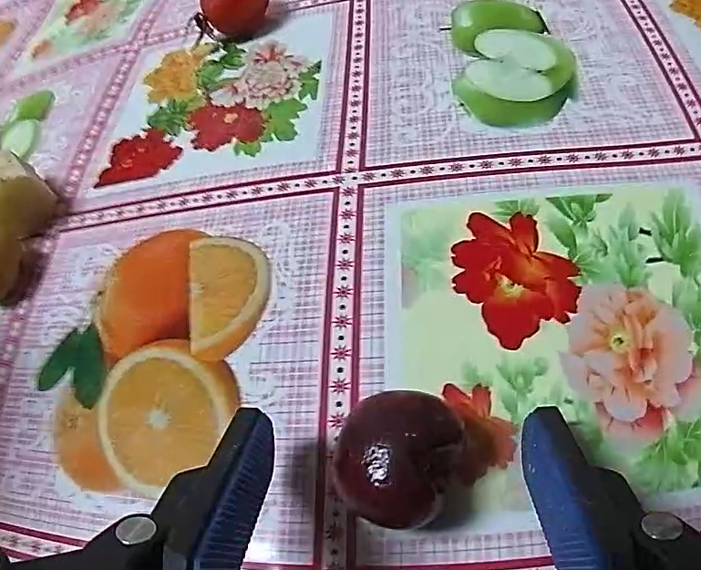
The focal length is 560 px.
The camera's distance to the surface at (595, 30) is greater than its distance to the surface at (243, 254) by three centimetres.
The estimated distance from the surface at (243, 254) to the surface at (595, 30) is seventeen centimetres.
The surface at (535, 340) appears at a camera distance of fourteen centimetres.
